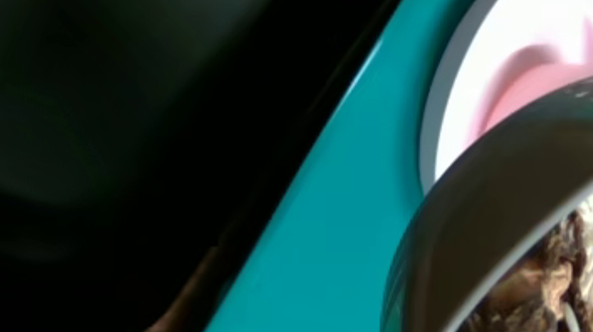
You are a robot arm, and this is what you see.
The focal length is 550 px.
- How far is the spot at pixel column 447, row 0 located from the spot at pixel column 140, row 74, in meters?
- Going straight from the spot at pixel column 447, row 0 to the spot at pixel column 140, row 74 covers 0.150 m.
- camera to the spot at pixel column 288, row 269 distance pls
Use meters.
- The camera sees the spot at pixel column 288, row 269 at a depth of 0.256 m.
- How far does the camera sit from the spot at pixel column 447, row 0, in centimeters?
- Relative to the camera, the spot at pixel column 447, row 0 sits at a depth of 25.5 cm.
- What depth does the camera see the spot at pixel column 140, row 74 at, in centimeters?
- From the lens, the spot at pixel column 140, row 74 is about 18.5 cm away.
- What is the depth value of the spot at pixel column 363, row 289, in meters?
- In this image, the depth of the spot at pixel column 363, row 289 is roughly 0.297 m.
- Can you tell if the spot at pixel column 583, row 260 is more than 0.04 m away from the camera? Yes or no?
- Yes.
